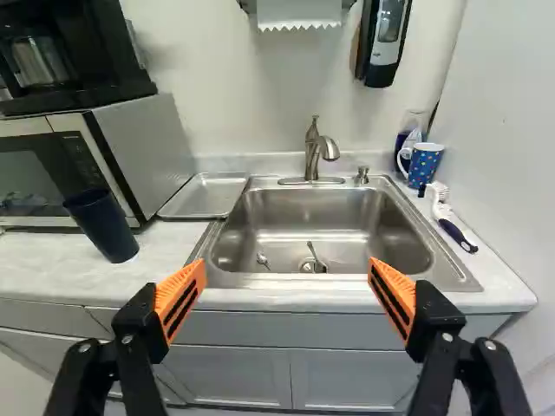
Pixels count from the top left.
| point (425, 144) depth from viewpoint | 68.8 centimeters |
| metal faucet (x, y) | (314, 153) |
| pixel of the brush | (451, 224) |
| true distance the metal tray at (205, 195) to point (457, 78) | 87.3 centimeters |
